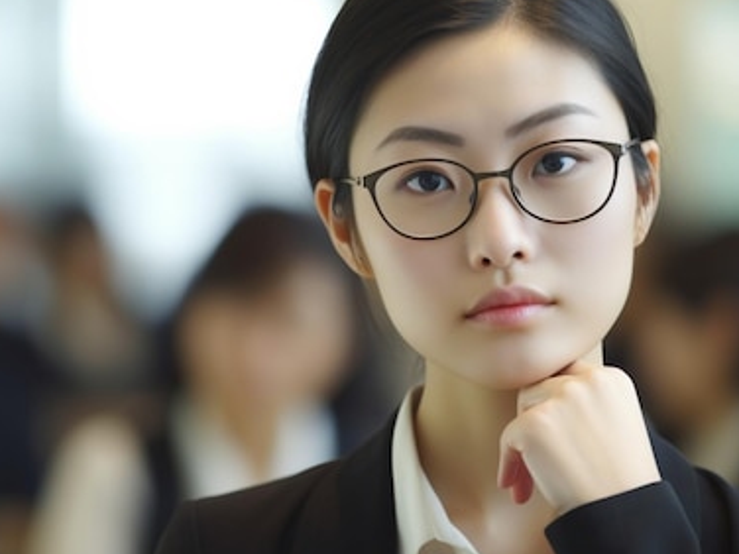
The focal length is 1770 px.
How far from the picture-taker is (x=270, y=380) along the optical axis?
3.26m

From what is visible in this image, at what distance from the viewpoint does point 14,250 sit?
898 cm

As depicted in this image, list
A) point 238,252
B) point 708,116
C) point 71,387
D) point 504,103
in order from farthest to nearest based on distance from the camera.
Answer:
point 708,116 → point 71,387 → point 238,252 → point 504,103

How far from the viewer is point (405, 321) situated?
1406mm

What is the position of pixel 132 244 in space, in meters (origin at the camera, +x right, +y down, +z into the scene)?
(-1.41, -0.19, 10.50)

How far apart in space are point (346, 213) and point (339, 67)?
0.12 metres

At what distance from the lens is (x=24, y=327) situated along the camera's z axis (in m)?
6.72

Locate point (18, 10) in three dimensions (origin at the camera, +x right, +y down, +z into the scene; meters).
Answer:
(-2.09, -1.59, 10.45)

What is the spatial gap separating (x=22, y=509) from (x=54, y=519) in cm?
197

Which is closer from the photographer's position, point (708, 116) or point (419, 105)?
point (419, 105)

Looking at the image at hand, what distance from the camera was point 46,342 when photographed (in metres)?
7.24

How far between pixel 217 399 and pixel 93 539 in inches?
13.8

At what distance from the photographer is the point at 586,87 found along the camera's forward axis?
139 centimetres

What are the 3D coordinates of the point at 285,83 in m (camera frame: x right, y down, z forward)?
(-0.49, -1.14, 10.39)

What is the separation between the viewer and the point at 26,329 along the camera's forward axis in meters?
6.67

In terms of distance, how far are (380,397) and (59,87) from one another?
7.33 metres

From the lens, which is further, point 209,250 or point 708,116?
point 708,116

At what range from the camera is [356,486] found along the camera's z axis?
1.50 m

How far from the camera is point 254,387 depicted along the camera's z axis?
327 centimetres

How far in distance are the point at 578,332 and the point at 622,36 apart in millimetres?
250

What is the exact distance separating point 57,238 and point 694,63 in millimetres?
3887

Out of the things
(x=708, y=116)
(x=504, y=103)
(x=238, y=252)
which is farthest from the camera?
(x=708, y=116)

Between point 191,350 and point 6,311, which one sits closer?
point 191,350
